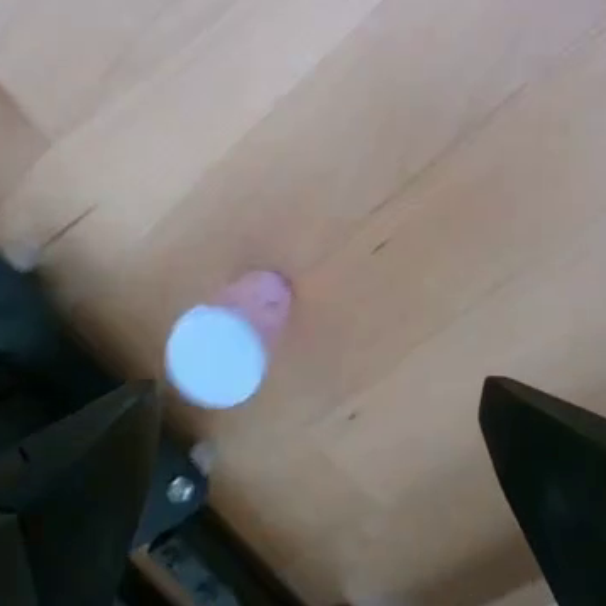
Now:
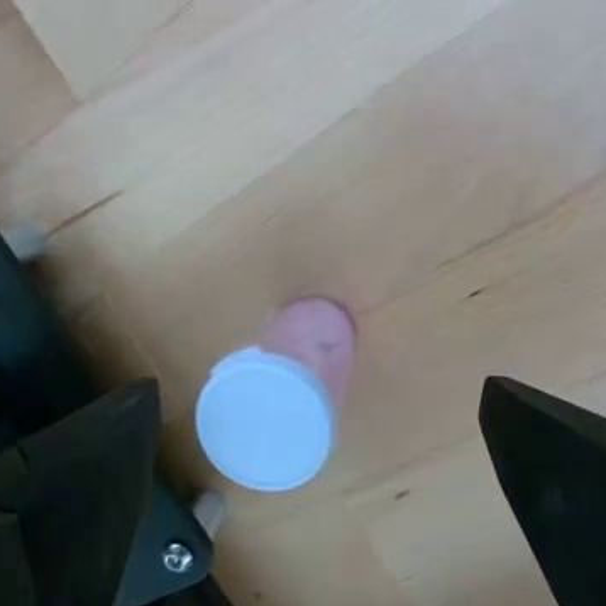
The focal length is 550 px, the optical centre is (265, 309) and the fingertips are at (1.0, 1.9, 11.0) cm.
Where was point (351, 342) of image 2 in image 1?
[289, 299]
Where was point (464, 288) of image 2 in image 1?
[370, 244]
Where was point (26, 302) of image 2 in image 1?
[31, 305]
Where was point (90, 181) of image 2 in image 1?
[70, 201]
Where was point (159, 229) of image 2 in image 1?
[130, 231]
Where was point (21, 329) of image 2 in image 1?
[30, 327]
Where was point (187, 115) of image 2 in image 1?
[138, 138]
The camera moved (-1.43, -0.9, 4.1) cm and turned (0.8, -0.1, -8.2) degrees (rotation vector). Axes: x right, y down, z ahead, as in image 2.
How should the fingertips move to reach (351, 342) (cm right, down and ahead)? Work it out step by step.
In image 1: (289, 299)
Lens distortion: small
With the camera's turn undone = (289, 299) rotated by (-0.8, 0.1, 8.2) degrees = (291, 310)
Parallax in x = 291 - 351 = -60 px
Pixels from centre = 291 - 265 = 26 px
Depth = (focal length * move right - pixels from centre * move ahead) / parallax = (550 * (-1.43) - 26 * 4.1) / (-60) = (-786.5 - 106.6) / (-60) = -893.1 / (-60) = 14.9 cm
Right of the camera = (x - centre x) * depth / focal length = (351 - 265) * 14.9 / 550 = 2.3 cm
Down from the camera = (y - centre y) * depth / focal length = (342 - 309) * 14.9 / 550 = 0.9 cm
From the fingertips = (right, down, depth) - fingertips = (2.3, 0.9, 14.9) - (1.0, 1.9, 11.0) = (1.3, -1.0, 3.9) cm
Would the fingertips close on that exact spot? no
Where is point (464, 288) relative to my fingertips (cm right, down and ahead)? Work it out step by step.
In image 1: (370, 244)
Lens distortion: small
With the camera's turn undone = (370, 244) rotated by (-0.8, 0.1, 8.2) degrees = (378, 267)
Parallax in x = 378 - 464 = -86 px
Pixels from centre = 378 - 265 = 113 px
Depth = (focal length * move right - pixels from centre * move ahead) / parallax = (550 * (-1.43) - 113 * 4.1) / (-86) = (-786.5 - 463.3) / (-86) = -1249.8 / (-86) = 14.5 cm
Right of the camera = (x - centre x) * depth / focal length = (464 - 265) * 14.5 / 550 = 5.2 cm
Down from the camera = (y - centre y) * depth / focal length = (288 - 309) * 14.5 / 550 = -0.6 cm
From the fingertips = (right, down, depth) - fingertips = (5.2, -0.6, 14.5) - (1.0, 1.9, 11.0) = (4.2, -2.5, 3.5) cm
Would the fingertips close on that exact spot? no
